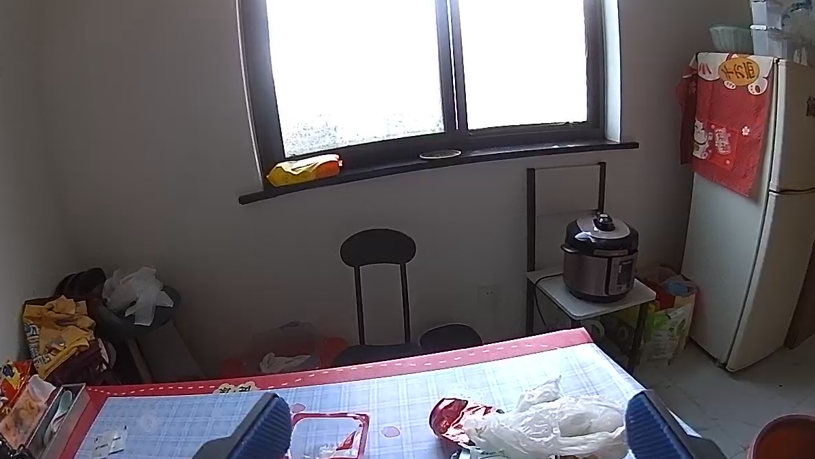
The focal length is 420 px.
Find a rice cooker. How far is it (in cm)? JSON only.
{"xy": [600, 245], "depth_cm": 135.6}
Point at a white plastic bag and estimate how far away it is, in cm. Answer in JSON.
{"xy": [547, 426], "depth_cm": 41.4}
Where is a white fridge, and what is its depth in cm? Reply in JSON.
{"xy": [748, 248], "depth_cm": 141.0}
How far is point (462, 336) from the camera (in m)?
1.635
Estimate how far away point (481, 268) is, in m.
1.683
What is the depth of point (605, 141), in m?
1.707
